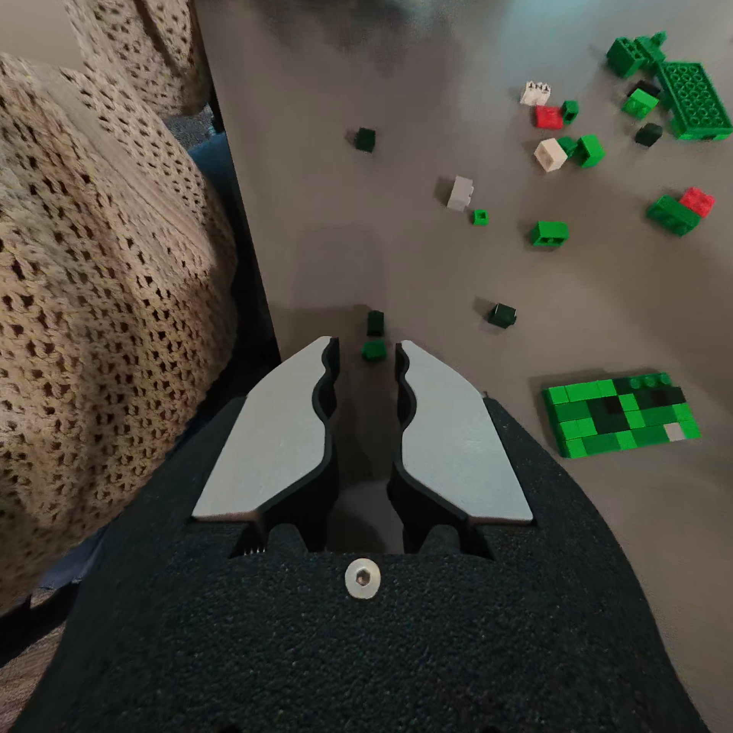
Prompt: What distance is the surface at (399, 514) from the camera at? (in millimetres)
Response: Approximately 77 mm.

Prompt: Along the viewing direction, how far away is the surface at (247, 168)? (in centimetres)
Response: Roughly 18.2 cm from the viewpoint.

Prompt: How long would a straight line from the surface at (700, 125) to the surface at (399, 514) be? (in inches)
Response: approx 12.2 in

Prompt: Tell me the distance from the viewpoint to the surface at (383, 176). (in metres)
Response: The depth is 0.184 m.

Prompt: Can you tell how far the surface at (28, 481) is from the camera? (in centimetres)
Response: Estimated at 14.7 cm.

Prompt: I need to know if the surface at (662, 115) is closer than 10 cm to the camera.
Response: No

